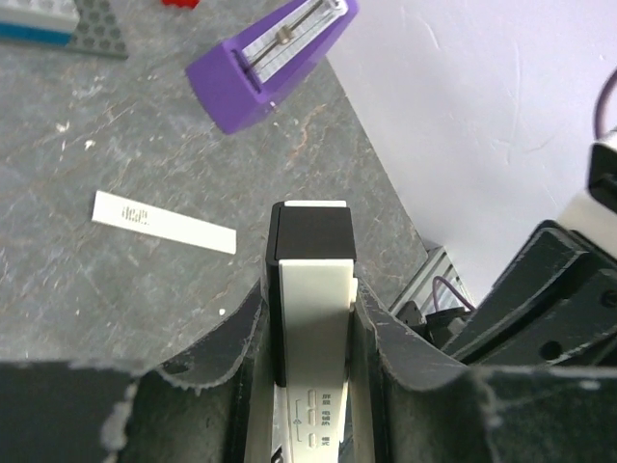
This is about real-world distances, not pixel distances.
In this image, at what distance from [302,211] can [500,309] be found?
0.131m

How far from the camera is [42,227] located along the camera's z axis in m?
0.339

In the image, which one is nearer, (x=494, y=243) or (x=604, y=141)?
(x=604, y=141)

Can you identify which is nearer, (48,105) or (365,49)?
(48,105)

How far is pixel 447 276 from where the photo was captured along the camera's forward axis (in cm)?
82.0

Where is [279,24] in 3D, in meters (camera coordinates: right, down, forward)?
(-0.031, -0.221, 0.443)

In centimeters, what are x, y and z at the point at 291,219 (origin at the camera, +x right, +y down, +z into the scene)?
(-0.5, -0.3, 11.6)

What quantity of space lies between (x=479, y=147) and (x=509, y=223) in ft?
0.502

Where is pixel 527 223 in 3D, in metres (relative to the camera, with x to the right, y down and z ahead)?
(0.400, -0.015, 0.742)

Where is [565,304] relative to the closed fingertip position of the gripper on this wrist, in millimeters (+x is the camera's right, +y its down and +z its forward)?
(114, 13, 34)

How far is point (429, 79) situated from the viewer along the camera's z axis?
2.442 ft

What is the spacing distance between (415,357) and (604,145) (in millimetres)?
155

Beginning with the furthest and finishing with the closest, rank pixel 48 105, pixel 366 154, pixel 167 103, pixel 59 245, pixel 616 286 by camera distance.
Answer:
pixel 366 154, pixel 167 103, pixel 48 105, pixel 59 245, pixel 616 286

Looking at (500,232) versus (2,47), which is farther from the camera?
(500,232)

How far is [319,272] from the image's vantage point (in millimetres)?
104

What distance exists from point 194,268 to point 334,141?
36.1cm

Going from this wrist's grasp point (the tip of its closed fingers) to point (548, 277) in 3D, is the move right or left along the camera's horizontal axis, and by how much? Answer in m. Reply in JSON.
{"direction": "right", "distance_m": 0.111}

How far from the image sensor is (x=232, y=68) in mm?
470

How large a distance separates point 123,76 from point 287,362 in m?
0.418

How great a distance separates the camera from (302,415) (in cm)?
14.1

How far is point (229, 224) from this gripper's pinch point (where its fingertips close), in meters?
0.342

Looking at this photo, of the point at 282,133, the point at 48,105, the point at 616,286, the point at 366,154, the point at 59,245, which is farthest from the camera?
the point at 366,154

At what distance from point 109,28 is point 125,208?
0.199 m

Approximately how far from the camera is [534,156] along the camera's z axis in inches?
27.42

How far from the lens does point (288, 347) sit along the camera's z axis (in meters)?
0.120

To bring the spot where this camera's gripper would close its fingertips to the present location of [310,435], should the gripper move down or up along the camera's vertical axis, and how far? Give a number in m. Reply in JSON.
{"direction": "down", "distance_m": 0.054}

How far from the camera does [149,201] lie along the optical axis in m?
0.415
